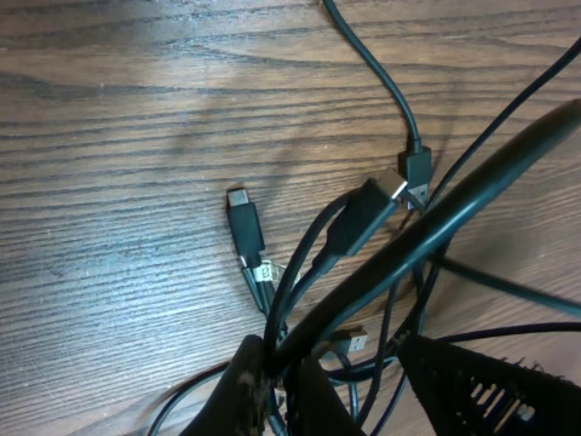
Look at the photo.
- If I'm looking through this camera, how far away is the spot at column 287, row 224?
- Its depth is about 18.5 cm.
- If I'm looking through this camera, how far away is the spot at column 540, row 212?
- Its depth is about 25.5 cm.
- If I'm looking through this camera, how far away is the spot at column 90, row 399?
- Its depth is about 18.6 cm.
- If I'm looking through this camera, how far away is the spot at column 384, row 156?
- Its depth is about 18.9 cm.
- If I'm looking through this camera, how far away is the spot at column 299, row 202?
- Its depth is about 18.2 cm.
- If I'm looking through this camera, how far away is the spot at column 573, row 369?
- Its depth is about 39.0 cm.
